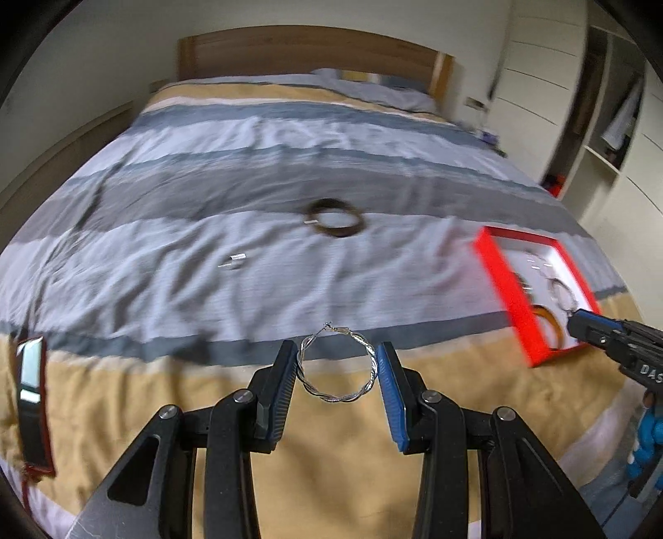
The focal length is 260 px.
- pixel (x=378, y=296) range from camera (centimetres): 24.9
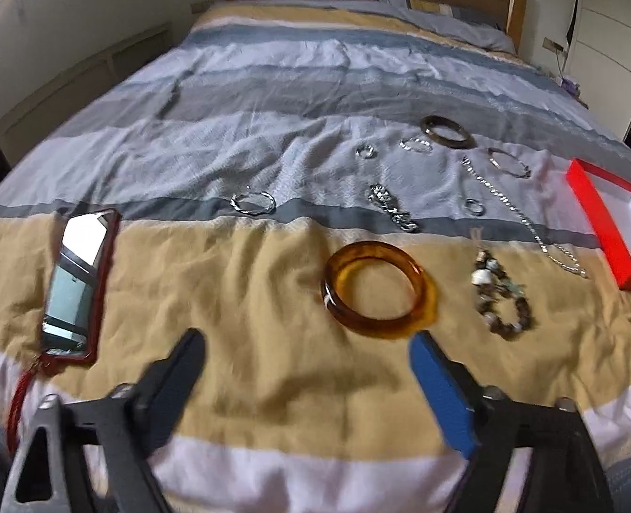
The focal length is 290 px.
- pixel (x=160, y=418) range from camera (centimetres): 6.9
